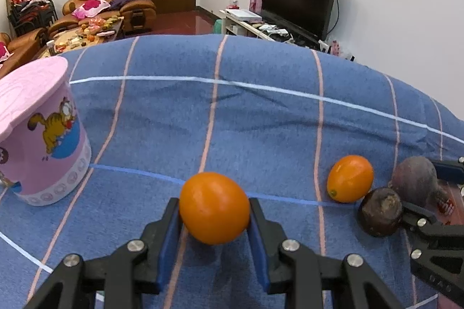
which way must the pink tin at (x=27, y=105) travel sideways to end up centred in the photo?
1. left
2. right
2. right

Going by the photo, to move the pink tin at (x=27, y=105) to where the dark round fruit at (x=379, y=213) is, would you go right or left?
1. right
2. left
1. right

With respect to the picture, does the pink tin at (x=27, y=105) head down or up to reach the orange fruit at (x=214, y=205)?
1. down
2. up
1. down

